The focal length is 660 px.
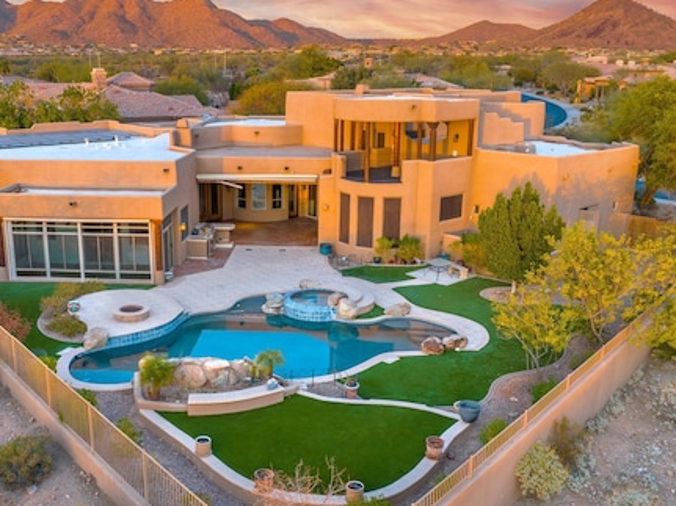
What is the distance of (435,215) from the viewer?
27499mm

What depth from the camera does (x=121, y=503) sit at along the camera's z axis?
36.3 ft

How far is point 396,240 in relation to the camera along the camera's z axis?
2709 centimetres

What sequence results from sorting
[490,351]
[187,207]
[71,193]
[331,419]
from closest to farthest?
[331,419] → [490,351] → [71,193] → [187,207]

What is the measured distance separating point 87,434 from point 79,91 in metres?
36.6

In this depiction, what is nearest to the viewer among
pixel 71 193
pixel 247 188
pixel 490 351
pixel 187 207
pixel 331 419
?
pixel 331 419

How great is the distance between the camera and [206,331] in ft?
66.8

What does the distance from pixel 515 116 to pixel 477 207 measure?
24.8 ft

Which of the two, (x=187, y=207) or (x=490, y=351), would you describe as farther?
(x=187, y=207)

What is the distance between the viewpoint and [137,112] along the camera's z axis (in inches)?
2170

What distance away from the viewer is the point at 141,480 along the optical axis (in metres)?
10.7

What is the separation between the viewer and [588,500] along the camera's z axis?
42.7 feet

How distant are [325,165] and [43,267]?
12.8 meters

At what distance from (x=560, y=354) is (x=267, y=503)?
1095cm

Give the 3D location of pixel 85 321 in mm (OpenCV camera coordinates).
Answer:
(-7671, 2104, 19420)

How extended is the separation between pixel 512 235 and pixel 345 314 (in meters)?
6.50

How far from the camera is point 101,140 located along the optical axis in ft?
109

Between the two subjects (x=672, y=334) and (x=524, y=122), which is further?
(x=524, y=122)

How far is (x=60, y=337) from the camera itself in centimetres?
1862

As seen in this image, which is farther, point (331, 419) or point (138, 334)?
point (138, 334)

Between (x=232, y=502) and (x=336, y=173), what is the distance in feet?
59.8

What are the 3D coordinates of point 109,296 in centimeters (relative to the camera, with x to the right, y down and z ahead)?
(-772, 149, 2161)

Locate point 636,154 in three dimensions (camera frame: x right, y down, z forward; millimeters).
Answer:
(13362, -4484, 31120)
